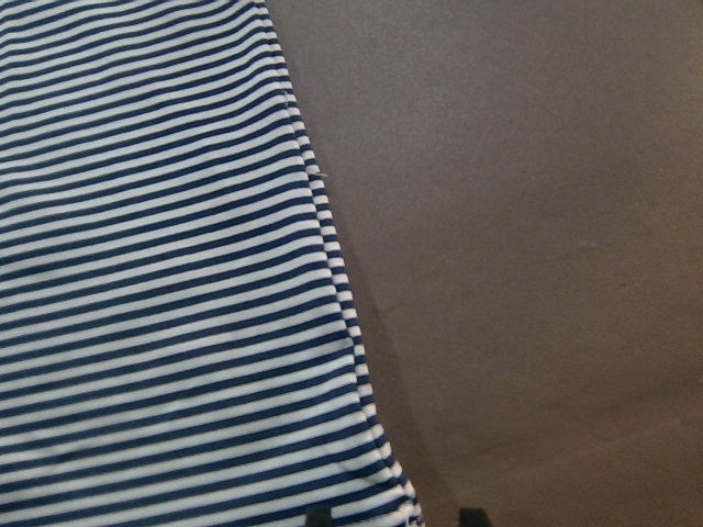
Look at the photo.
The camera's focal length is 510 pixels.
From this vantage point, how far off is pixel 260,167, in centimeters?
About 18.9 cm.
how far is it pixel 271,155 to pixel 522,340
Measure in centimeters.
About 11.1 cm.
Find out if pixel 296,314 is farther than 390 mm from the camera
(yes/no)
No.
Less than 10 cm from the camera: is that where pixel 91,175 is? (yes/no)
No.
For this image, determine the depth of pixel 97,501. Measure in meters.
About 0.164 m.
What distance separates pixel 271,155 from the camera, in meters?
About 0.190 m.
